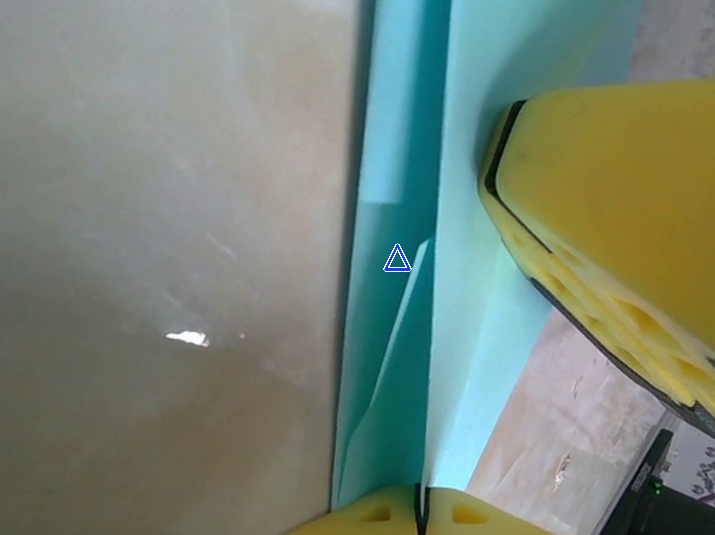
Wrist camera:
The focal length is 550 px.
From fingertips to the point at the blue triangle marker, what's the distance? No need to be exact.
5 cm
